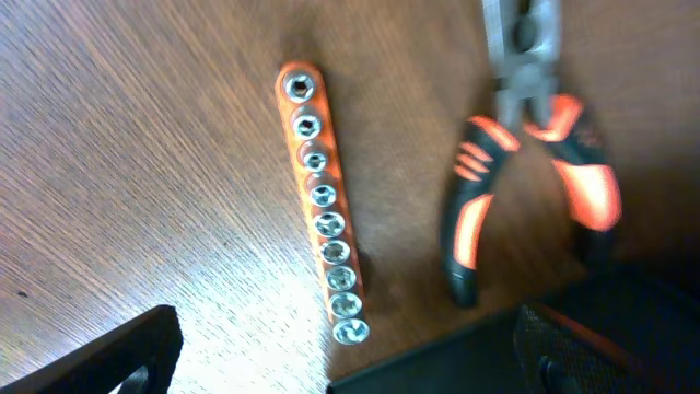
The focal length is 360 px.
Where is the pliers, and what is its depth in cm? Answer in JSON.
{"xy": [523, 31], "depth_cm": 12.4}
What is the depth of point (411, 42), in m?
0.13
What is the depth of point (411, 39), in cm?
13.0
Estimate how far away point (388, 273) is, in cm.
17.4
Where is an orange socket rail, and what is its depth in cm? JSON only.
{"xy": [300, 87], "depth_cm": 11.9}
